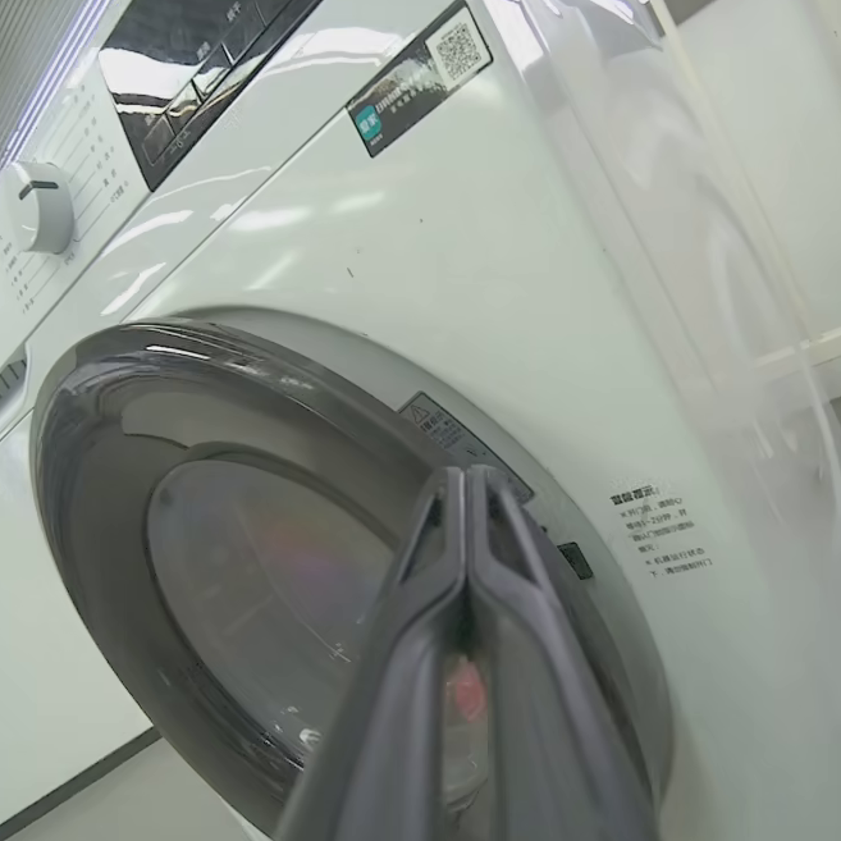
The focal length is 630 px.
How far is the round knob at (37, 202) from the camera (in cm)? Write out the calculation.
Actual size ~ 4.3 cm
Edges: (37, 163), (37, 251)
Size in the image = 251 - 163 = 88 px
Distance = focal length * actual size / size in the image = 630 * 4.3 / 88 = 30.8 cm
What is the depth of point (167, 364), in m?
0.287
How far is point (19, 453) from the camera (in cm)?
41.9
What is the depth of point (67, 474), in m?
0.366
